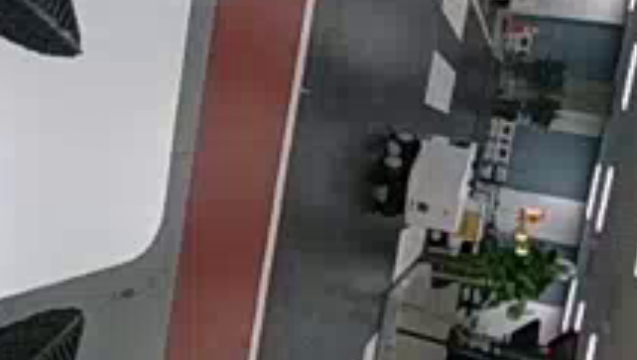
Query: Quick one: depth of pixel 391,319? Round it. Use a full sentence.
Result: The estimated depth of pixel 391,319 from the camera is 6.5 meters.
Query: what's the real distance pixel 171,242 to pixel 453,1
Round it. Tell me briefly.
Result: From pixel 171,242 to pixel 453,1 it is 5.7 meters.
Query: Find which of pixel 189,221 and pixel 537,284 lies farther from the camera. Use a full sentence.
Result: Comparing pixel 537,284 and pixel 189,221, the more distant object is pixel 537,284.
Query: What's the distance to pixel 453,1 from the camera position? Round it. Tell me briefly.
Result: The photo places pixel 453,1 at a depth of 7.1 meters.
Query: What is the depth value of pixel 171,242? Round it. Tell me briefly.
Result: Pixel 171,242 lies at roughly 2.2 meters from the camera.
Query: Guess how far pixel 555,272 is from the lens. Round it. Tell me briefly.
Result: The camera's distance to pixel 555,272 comes out to 9.2 meters.
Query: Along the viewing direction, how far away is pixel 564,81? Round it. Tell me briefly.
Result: The distance between the lens and pixel 564,81 is 13.3 meters.
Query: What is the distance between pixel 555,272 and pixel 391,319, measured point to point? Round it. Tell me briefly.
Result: The distance of pixel 555,272 from pixel 391,319 is about 3.8 meters.
